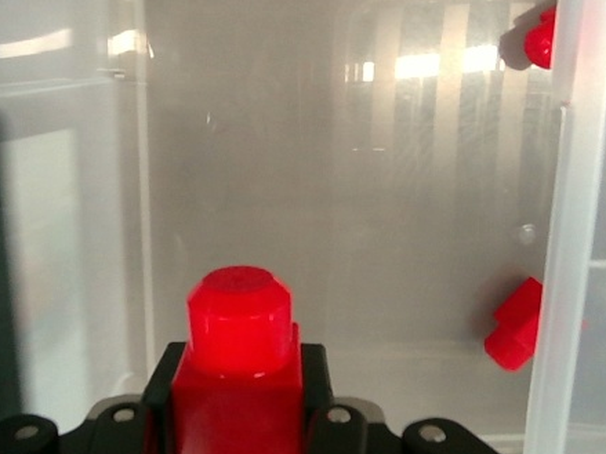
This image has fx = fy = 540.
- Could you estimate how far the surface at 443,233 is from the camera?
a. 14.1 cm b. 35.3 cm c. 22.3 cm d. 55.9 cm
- b
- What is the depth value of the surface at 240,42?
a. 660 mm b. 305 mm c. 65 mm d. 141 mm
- b
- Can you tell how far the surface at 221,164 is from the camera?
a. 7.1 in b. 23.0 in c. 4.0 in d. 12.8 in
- d
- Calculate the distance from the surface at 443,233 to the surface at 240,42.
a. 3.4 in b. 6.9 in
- b
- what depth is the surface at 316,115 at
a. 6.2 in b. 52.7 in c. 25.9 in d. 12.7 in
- d
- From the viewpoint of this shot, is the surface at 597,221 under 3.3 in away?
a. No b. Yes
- a
